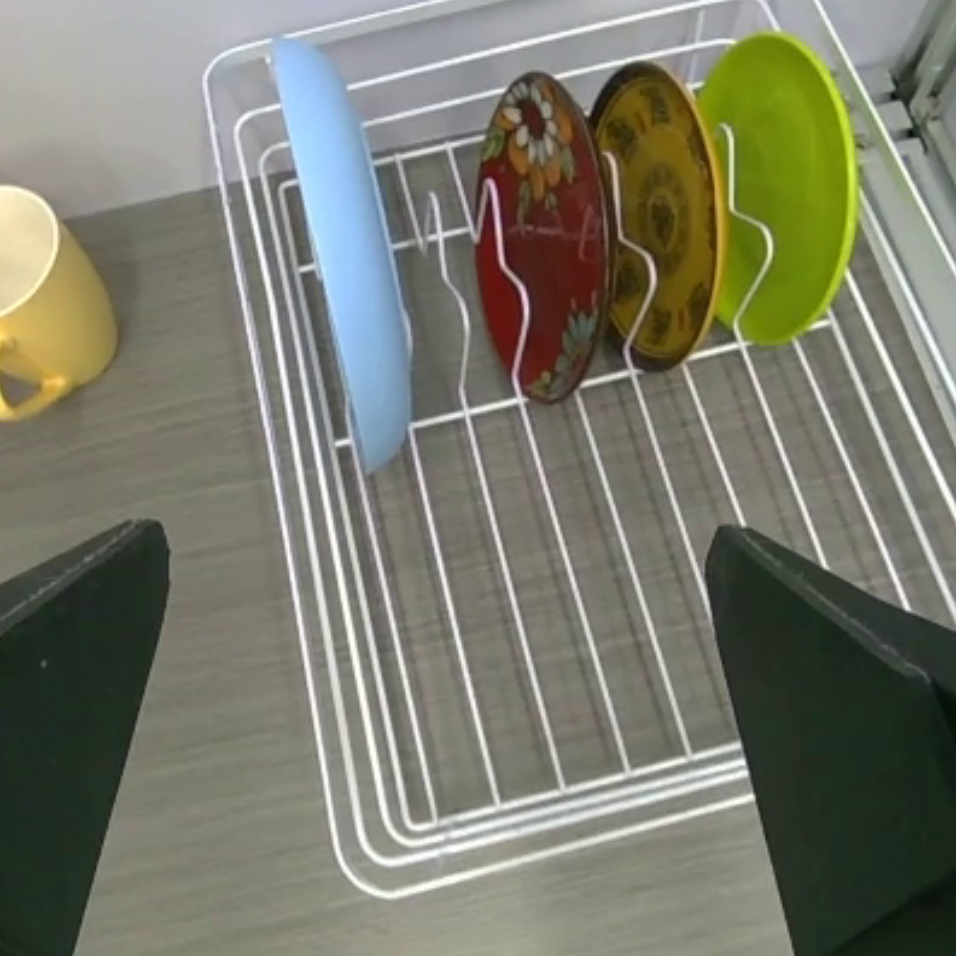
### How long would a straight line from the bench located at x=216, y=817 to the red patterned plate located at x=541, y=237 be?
32.4 centimetres

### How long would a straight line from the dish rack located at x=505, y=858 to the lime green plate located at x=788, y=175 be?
34.9 centimetres

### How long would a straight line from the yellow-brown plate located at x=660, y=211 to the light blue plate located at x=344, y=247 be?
19.5 centimetres

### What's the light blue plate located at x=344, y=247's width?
2.9 centimetres

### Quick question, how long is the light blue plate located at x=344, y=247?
17.5 centimetres

